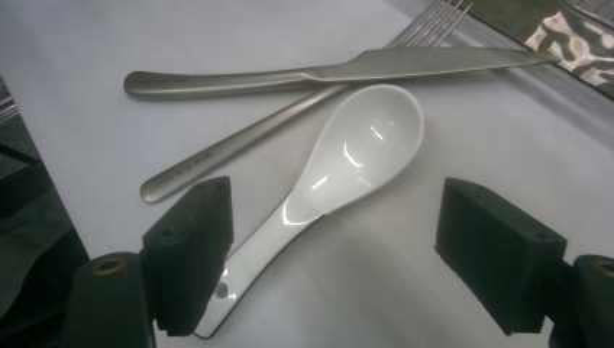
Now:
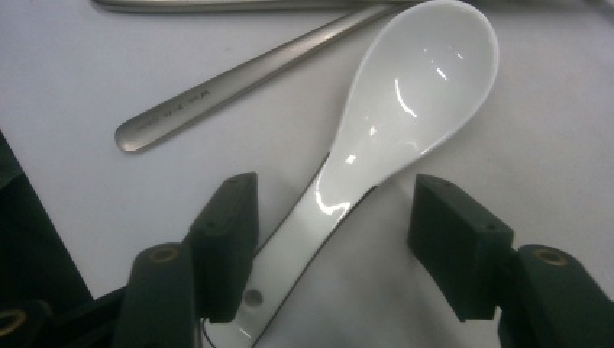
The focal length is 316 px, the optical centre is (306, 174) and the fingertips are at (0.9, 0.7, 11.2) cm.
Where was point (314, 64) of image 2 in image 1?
[290, 130]
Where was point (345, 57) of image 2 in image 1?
[314, 124]
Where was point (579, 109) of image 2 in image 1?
[497, 153]
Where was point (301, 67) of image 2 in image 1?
[281, 133]
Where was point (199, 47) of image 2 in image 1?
[204, 122]
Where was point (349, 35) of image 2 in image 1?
[317, 107]
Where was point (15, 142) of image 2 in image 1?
[67, 199]
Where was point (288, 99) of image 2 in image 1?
[269, 157]
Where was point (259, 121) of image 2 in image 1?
[248, 174]
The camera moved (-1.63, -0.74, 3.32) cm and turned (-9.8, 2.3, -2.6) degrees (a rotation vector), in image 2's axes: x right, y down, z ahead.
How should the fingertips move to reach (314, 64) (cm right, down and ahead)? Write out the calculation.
Match in image 1: (290, 130)
Lens distortion: small
Without the rotation = (290, 130) rotated by (9.8, -2.3, 2.6) degrees = (280, 72)
Shift in x = 280 - 314 = -34 px
Pixels from centre = 280 - 306 = -26 px
Depth = (focal length * move right - pixels from centre * move ahead) / shift = (316 * (-1.63) - (-26) * 3.32) / (-34) = (-515.08 - (-86.32)) / (-34) = -428.76 / (-34) = 12.6 cm
Right of the camera = (x - centre x) * depth / focal length = (314 - 306) * 12.6 / 316 = 0.3 cm
Down from the camera = (y - centre y) * depth / focal length = (64 - 174) * 12.6 / 316 = -4.4 cm
Offset = (right, down, depth) - fingertips = (0.3, -4.4, 12.6) - (0.9, 0.7, 11.2) = (-0.6, -5.1, 1.4) cm
Would closing now pinch that exact spot? no
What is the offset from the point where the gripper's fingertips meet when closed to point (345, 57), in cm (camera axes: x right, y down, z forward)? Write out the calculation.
Match in image 1: (314, 124)
Lens distortion: small
Without the rotation = (314, 124) rotated by (9.8, -2.3, 2.6) degrees = (305, 67)
Shift in x = 305 - 345 = -40 px
Pixels from centre = 305 - 306 = -1 px
Depth = (focal length * move right - pixels from centre * move ahead) / shift = (316 * (-1.63) - (-1) * 3.32) / (-40) = (-515.08 - (-3.32)) / (-40) = -511.76 / (-40) = 12.8 cm
Right of the camera = (x - centre x) * depth / focal length = (345 - 306) * 12.8 / 316 = 1.6 cm
Down from the camera = (y - centre y) * depth / focal length = (57 - 174) * 12.8 / 316 = -4.7 cm
Offset = (right, down, depth) - fingertips = (1.6, -4.7, 12.8) - (0.9, 0.7, 11.2) = (0.7, -5.4, 1.6) cm
Would closing now pinch that exact spot? no
